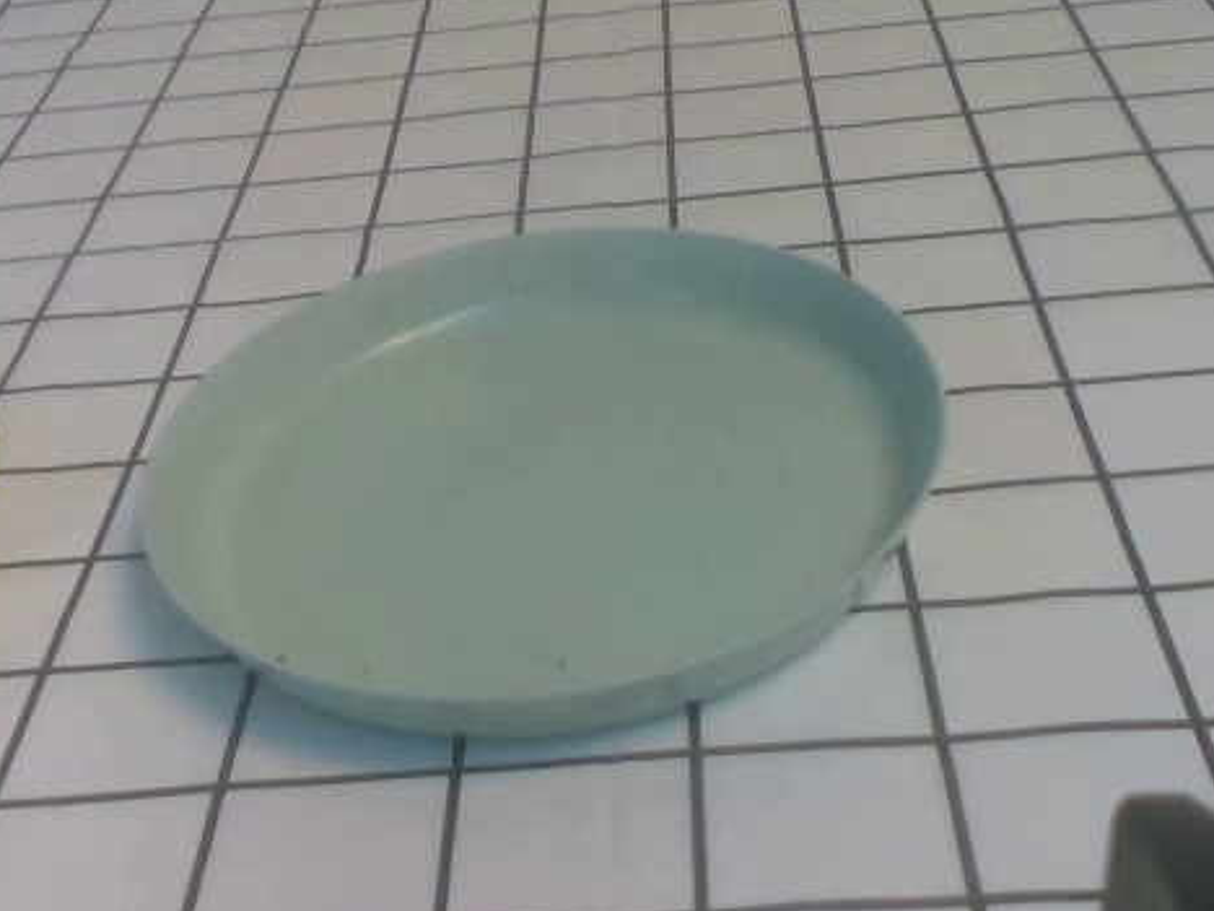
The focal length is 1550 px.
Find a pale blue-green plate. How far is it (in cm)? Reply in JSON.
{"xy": [548, 481], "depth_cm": 37.9}
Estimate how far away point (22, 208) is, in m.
0.536
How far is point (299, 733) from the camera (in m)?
0.325
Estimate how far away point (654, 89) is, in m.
0.565
